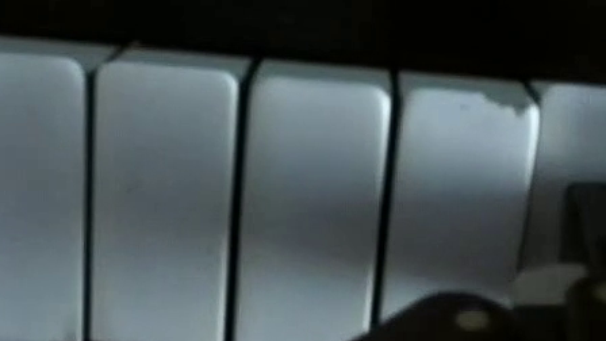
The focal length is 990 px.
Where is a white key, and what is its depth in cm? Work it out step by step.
Location: (467, 118)
Opposite edges: (391, 195), (526, 207)
Size in pixels = sqrt((526 - 391)^2 + (207 - 195)^2) = 136 px
Actual size ≈ 2.2 cm
Distance from the camera = focal length * actual size / size in pixels = 990 * 2.2 / 136 = 16.0 cm
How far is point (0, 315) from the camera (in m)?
0.159
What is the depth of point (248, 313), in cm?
16.1
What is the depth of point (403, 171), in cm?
15.6
